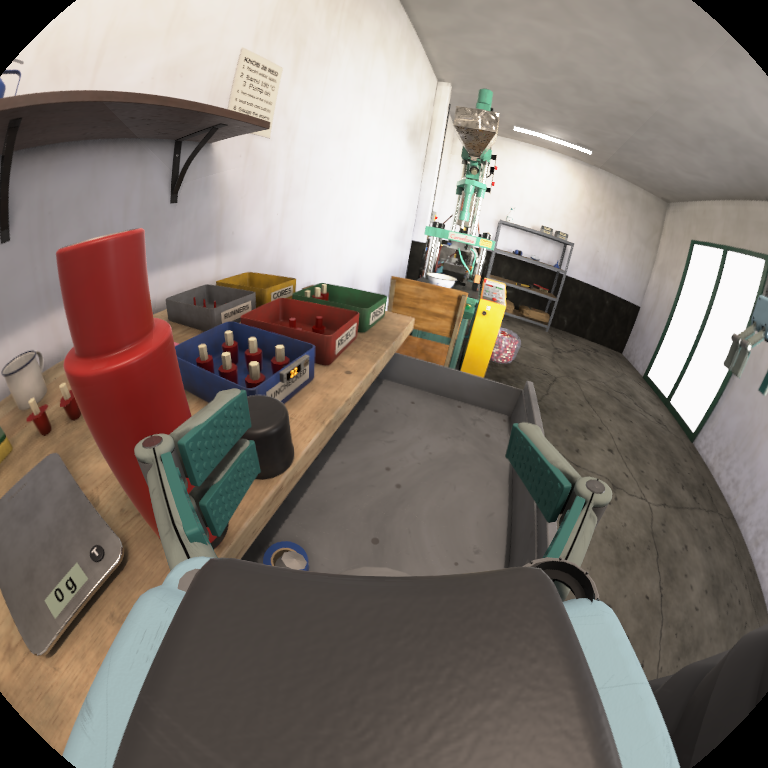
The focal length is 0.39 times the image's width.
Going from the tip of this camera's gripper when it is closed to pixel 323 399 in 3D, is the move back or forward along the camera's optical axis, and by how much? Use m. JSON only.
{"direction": "forward", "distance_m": 0.300}

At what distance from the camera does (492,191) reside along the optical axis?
12.654 ft

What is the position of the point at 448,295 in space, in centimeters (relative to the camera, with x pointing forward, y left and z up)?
(131.3, -29.9, 41.0)

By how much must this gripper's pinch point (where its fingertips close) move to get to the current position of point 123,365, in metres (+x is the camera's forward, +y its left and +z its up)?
(-0.024, 0.127, 0.034)

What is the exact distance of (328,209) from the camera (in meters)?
1.336

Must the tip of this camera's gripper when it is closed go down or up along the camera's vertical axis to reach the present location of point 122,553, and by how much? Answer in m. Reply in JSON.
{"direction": "down", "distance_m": 0.126}

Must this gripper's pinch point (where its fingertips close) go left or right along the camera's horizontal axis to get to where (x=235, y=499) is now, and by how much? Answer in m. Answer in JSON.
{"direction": "left", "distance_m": 0.062}

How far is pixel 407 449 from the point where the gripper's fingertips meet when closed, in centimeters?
46.8

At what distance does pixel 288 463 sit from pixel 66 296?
0.876 ft

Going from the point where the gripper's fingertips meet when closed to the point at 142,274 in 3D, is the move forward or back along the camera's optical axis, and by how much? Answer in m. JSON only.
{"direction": "back", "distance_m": 0.018}

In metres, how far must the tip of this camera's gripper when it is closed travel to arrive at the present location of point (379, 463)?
0.430

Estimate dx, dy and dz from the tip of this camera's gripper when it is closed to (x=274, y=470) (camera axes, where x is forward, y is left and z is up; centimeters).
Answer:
(16.2, 11.5, -6.7)

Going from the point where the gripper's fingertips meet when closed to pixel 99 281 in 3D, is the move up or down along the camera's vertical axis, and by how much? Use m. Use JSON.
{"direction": "up", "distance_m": 0.073}

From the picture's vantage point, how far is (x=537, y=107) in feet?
6.546

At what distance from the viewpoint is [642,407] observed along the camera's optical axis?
2.554 m

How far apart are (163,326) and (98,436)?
78mm

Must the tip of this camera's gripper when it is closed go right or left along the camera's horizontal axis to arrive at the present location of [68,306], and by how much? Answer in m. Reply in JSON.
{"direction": "left", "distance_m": 0.154}

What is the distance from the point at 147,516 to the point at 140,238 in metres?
0.188

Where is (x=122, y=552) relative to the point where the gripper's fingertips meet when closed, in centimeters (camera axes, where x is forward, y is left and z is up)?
(2.9, 23.1, -12.5)

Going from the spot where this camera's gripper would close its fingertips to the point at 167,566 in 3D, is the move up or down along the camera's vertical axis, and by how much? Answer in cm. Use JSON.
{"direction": "down", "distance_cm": 13.8}
